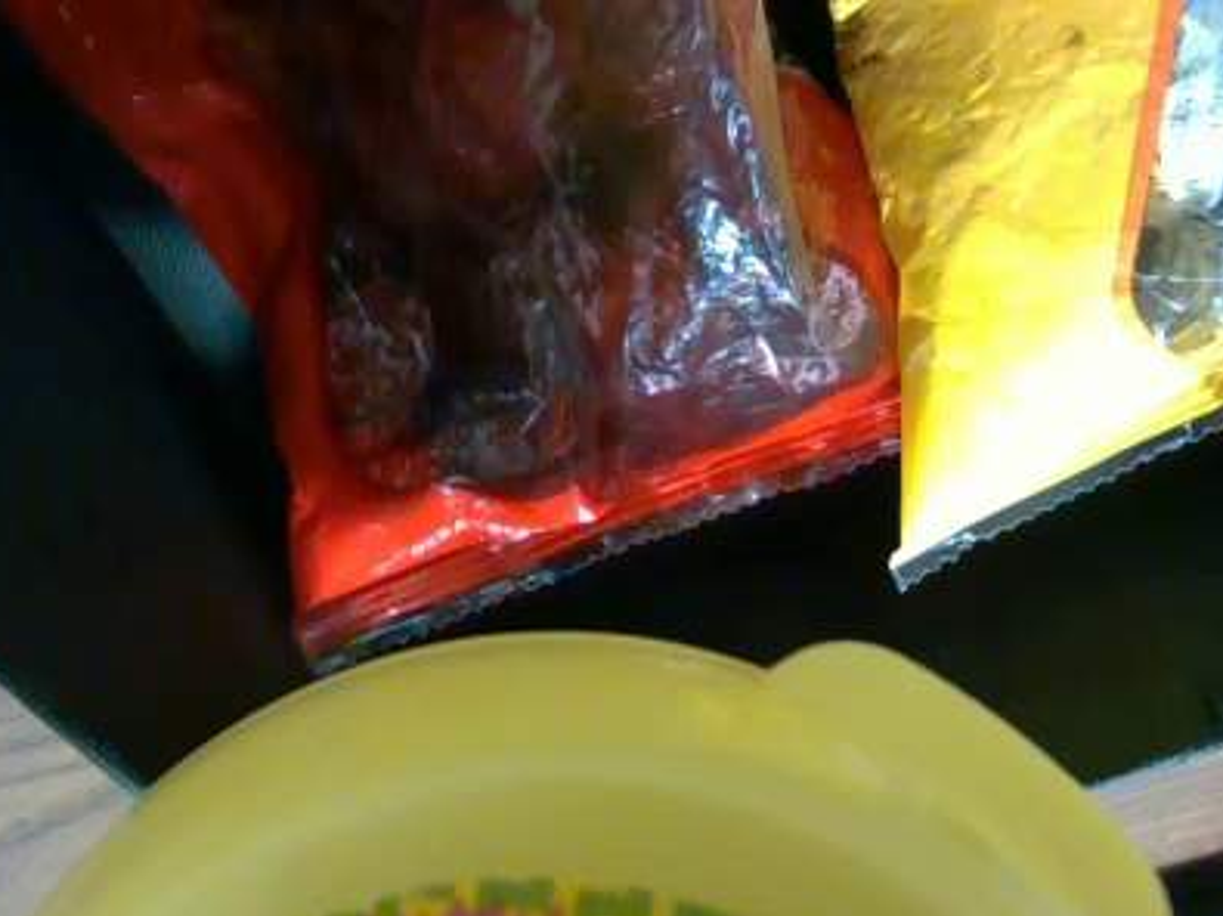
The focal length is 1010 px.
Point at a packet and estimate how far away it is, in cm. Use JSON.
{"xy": [530, 211], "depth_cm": 10.5}
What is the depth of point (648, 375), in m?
0.117
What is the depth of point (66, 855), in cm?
22.9
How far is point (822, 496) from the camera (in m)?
0.151
